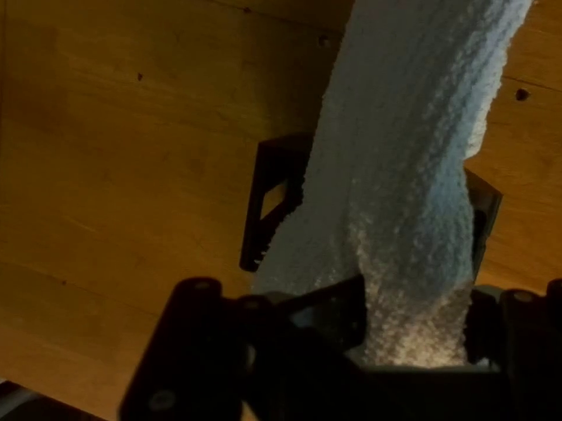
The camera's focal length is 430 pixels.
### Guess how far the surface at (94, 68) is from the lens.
Around 40.3 centimetres.

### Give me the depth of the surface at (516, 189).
Estimated at 33.8 centimetres.

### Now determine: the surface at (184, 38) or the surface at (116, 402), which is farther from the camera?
Looks like the surface at (116, 402).

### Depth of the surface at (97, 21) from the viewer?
The depth is 39.3 centimetres.

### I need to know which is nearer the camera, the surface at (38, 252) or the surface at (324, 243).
It's the surface at (324, 243).

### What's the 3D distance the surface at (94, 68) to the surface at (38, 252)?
Around 20.6 centimetres, point to point.

